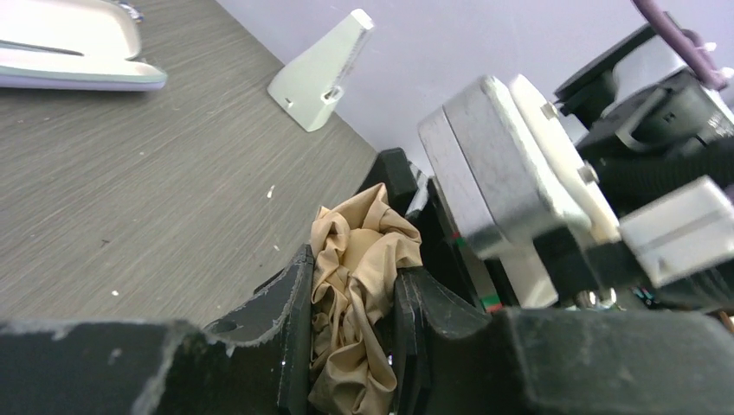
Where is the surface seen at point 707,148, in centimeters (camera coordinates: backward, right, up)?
(-15.3, 14.1, 2.5)

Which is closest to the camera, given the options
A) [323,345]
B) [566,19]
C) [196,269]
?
[323,345]

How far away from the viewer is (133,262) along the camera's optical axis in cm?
37.1

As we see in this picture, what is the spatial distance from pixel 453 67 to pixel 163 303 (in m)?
0.591

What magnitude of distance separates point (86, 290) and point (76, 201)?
9.4 centimetres

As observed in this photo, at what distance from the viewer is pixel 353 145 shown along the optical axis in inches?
28.56

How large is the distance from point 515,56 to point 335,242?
2.081ft

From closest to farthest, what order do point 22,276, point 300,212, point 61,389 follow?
point 61,389
point 22,276
point 300,212

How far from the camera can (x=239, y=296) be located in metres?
0.422

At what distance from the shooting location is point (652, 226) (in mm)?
132

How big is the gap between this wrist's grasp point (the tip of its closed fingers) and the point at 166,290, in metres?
0.309

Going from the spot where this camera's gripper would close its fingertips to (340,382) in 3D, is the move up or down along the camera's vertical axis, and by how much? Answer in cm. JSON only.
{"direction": "down", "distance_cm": 3.1}

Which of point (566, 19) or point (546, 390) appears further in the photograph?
point (566, 19)

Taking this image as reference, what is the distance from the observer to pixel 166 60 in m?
0.539

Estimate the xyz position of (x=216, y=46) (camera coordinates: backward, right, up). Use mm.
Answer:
(-624, -252, 273)

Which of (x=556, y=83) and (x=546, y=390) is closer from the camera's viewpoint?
(x=546, y=390)

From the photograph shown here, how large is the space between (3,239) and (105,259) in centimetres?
7.4

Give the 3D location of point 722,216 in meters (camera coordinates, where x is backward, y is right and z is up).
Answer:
(-0.117, 0.112, -0.003)

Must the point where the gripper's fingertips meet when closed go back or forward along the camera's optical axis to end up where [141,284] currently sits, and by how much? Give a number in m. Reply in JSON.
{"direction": "forward", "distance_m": 0.216}

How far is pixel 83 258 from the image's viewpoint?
1.134 feet

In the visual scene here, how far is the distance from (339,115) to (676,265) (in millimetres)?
681

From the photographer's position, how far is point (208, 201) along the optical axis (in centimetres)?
46.0

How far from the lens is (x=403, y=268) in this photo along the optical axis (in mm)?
116

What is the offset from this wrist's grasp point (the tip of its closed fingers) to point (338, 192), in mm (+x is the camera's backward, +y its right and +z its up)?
(-476, -44, 45)

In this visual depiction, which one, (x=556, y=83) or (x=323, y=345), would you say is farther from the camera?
(x=556, y=83)

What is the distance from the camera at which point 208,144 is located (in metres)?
0.506

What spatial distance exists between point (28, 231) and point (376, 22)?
0.590 metres
